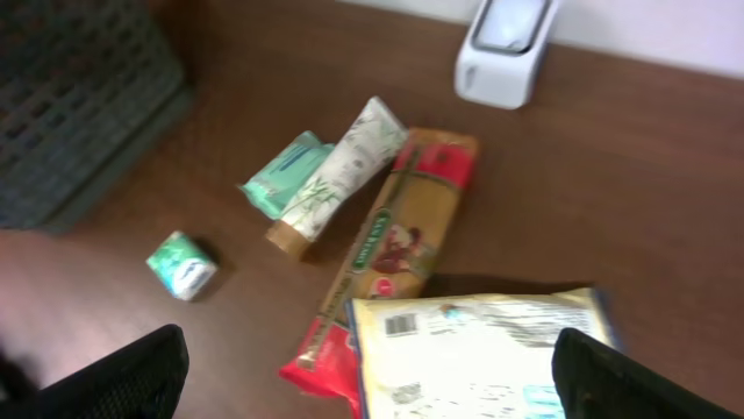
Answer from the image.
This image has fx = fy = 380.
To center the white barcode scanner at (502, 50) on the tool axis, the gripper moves 15.5 centimeters to the right and 5.6 centimeters up.
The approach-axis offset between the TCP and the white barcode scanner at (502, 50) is 40.8 centimeters.
